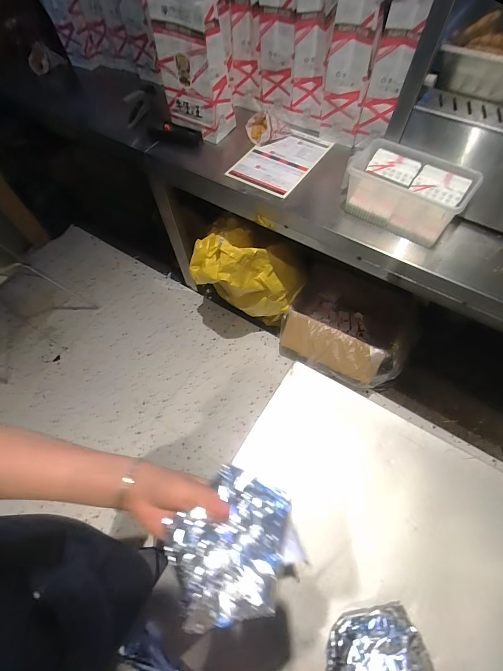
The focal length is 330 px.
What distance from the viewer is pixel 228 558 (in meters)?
0.29

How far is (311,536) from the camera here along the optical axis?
19.57 inches

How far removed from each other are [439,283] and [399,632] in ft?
2.25

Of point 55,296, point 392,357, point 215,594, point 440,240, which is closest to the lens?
point 215,594

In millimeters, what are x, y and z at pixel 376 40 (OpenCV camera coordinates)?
(328, -774, 867)

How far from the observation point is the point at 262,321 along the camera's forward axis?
1.62m

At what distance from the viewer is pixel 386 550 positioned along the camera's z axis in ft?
1.56

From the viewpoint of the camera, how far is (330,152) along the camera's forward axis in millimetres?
1069

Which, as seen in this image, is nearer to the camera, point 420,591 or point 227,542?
point 227,542

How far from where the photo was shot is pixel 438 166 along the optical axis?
2.618 feet

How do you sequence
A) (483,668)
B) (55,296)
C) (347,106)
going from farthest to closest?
(55,296) → (347,106) → (483,668)

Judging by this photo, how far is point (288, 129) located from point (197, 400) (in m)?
1.10

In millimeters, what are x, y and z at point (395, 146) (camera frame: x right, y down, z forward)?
(364, -478, 834)

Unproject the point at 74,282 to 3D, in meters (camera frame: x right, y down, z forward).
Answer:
(-0.984, -0.297, 1.840)

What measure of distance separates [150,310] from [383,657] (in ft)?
5.19

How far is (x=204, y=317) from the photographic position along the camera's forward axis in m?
1.68

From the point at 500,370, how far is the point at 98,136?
1740mm

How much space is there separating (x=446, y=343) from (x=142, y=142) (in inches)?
55.61

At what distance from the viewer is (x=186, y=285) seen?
1.79 metres

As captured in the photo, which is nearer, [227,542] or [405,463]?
[227,542]

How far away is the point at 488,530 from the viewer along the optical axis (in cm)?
48.3

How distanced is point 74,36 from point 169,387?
140.0 centimetres

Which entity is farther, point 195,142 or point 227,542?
point 195,142
